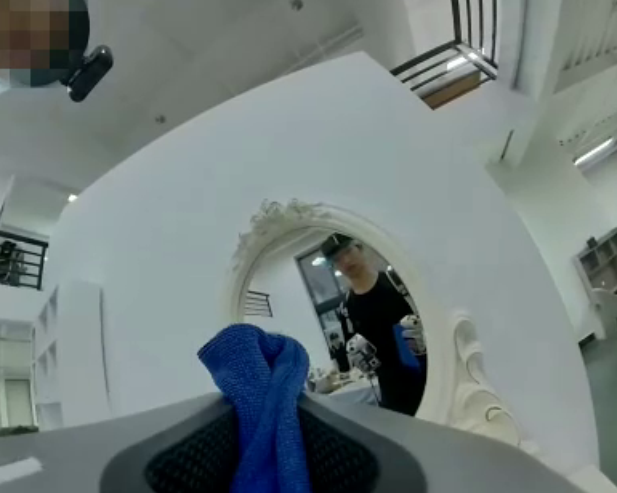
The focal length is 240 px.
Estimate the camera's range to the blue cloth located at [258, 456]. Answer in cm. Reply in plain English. The distance from the camera to the blue cloth located at [258, 456] comes out to 6.9 cm.
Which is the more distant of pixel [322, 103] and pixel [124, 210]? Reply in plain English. Of pixel [322, 103] and pixel [124, 210], the one sitting further away is pixel [124, 210].
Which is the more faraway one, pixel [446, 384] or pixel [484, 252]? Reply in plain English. Looking at pixel [446, 384] and pixel [484, 252], the one further back is pixel [484, 252].
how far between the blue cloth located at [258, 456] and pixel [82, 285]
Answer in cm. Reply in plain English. distance from the blue cloth located at [258, 456] to pixel [82, 285] is roughly 149.3 cm
